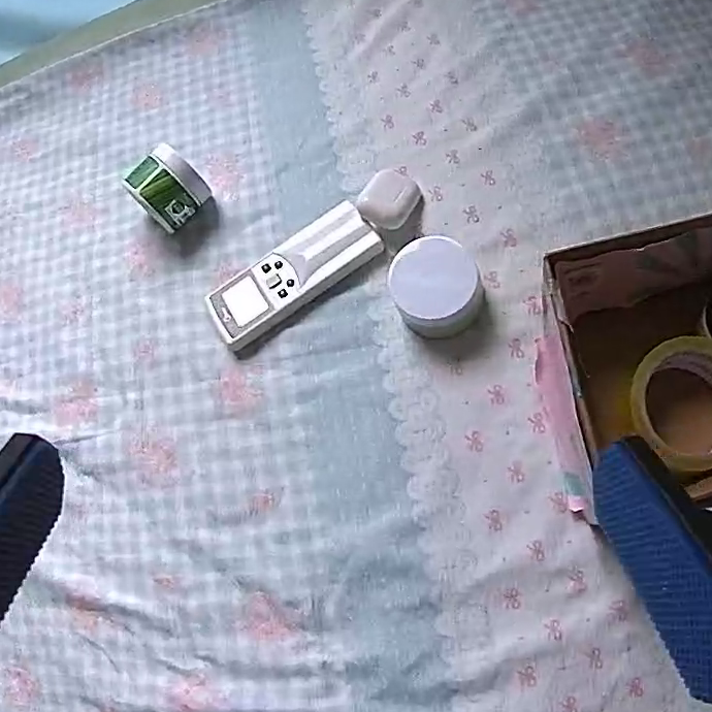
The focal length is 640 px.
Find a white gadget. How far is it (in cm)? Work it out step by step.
Pixel: (335, 244)
Endpoints: (216, 329), (366, 223)
Size in pixels = √((366 - 216)² + (329 - 223)²) = 184 px
True size ≈ 15.4 cm
Depth = focal length × true size / size in pixels = 640 × 15.4 / 184 = 53.6 cm
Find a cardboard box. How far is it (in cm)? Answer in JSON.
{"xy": [622, 295], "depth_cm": 43.1}
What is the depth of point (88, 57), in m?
0.749
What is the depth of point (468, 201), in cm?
53.1
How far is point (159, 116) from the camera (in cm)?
67.9
